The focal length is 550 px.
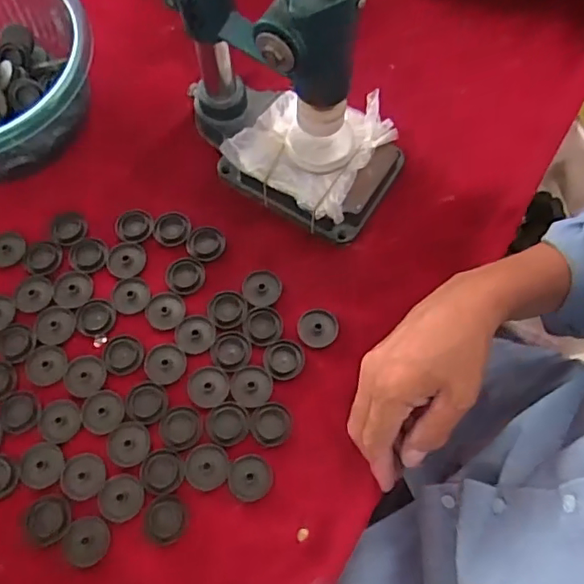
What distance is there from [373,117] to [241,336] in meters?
0.224

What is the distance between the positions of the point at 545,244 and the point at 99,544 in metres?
0.403

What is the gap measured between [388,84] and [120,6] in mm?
315

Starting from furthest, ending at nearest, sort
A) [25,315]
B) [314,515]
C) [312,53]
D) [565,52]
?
[565,52], [25,315], [314,515], [312,53]

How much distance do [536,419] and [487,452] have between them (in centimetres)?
5.6

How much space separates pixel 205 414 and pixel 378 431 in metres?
0.143

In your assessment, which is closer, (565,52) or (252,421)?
(252,421)

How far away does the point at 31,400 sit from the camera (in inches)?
17.32

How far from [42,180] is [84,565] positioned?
0.326 m

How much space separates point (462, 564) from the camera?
39.3 cm

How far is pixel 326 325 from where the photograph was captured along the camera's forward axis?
0.465m

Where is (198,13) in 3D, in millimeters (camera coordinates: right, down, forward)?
(-68, -201, 398)

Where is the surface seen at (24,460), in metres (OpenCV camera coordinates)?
(-0.205, 0.129, 0.424)

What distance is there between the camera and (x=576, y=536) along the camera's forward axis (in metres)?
0.315

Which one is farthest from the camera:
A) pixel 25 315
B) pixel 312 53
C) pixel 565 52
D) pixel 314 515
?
pixel 565 52

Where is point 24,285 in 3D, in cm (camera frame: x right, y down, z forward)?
(-23.1, -0.6, 47.7)

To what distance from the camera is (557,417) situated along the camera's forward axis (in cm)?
41.6

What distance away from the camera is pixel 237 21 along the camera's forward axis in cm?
40.5

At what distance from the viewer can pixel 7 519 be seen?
16.27 inches

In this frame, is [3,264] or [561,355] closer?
[3,264]

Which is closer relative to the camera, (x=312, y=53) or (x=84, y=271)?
(x=312, y=53)

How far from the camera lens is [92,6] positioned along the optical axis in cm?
61.0

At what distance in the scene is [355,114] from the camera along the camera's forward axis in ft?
1.665
